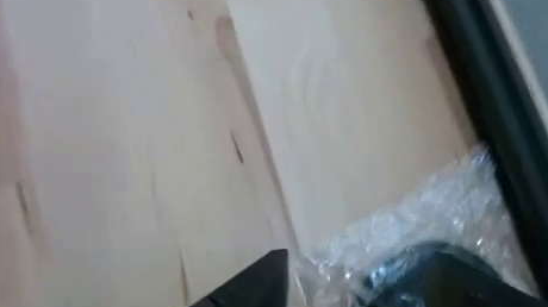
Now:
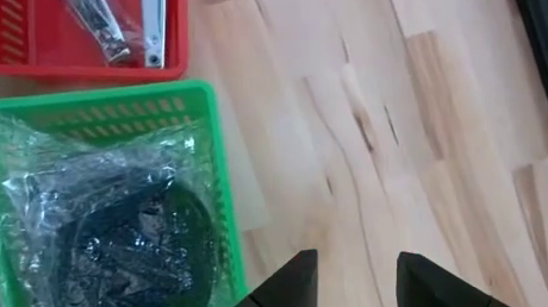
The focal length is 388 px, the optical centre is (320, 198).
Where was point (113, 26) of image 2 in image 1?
out of view
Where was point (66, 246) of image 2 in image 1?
out of view
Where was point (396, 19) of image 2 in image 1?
[288, 223]
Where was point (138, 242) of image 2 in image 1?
out of view
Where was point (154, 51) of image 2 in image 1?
out of view
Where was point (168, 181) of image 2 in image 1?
out of view
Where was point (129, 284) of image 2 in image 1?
out of view
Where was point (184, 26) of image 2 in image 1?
out of view
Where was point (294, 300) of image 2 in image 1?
on the gripper
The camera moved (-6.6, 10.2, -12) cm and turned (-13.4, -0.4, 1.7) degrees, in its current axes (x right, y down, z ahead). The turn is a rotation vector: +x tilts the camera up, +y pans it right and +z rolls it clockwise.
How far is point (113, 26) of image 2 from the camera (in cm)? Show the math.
Match in image 1: out of view, so can't triangulate
Depth ≈ 23.4 cm
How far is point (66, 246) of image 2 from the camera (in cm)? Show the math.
Match in image 1: out of view, so can't triangulate
Depth ≈ 18.3 cm
